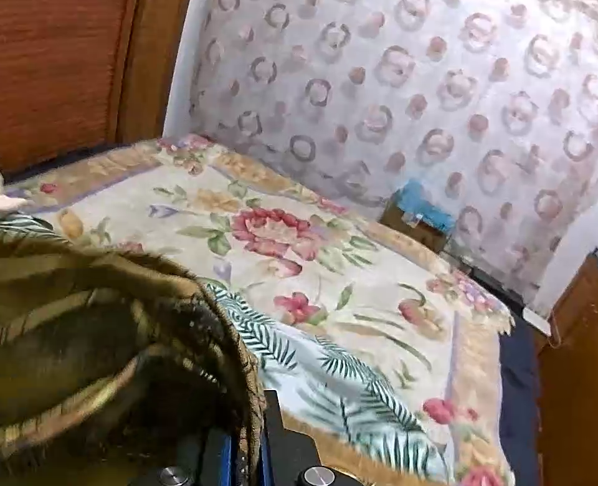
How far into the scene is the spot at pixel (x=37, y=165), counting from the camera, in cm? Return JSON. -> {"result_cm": 90.7}
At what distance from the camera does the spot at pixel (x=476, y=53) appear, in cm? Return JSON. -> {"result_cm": 144.9}
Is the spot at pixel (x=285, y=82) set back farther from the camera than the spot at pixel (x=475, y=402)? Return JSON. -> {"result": true}
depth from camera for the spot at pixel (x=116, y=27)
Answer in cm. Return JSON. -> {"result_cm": 92.7}
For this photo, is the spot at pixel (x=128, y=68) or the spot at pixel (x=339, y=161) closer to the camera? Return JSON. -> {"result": "spot at pixel (x=128, y=68)"}
